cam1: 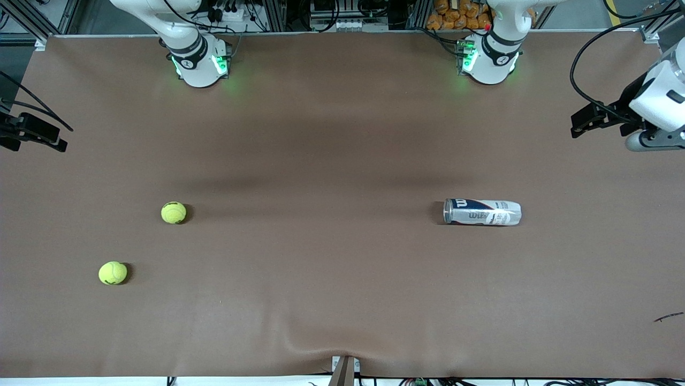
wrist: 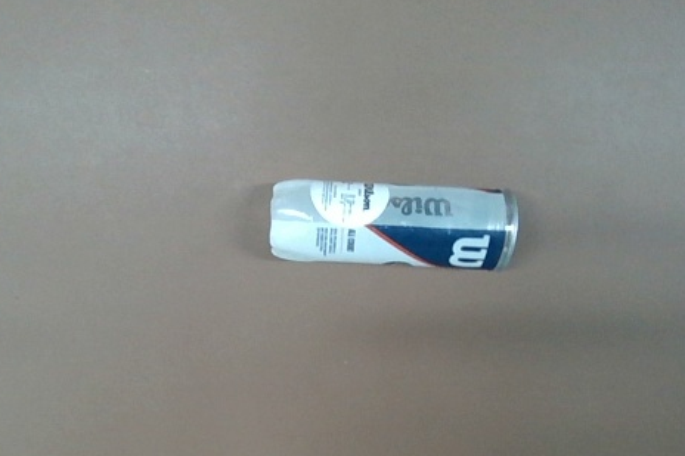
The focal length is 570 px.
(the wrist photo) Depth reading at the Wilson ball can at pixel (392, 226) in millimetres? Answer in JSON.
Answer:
{"value_mm": 499}
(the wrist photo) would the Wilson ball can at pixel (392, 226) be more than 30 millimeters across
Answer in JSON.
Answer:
{"value": true}
